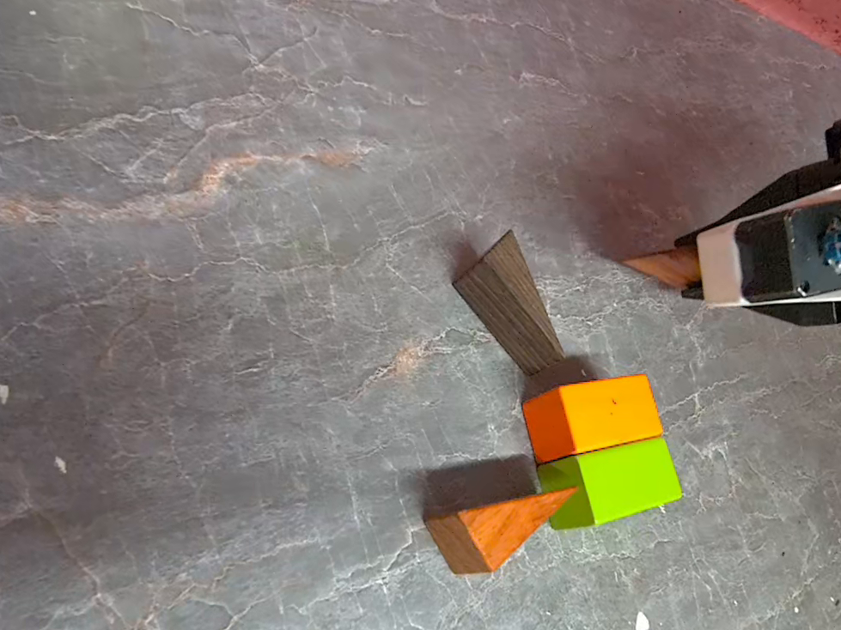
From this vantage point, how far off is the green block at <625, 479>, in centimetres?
26.9 centimetres
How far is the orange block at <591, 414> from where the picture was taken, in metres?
0.271 metres
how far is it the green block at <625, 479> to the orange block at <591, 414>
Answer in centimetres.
3.2 centimetres
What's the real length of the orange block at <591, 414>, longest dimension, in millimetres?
66 millimetres
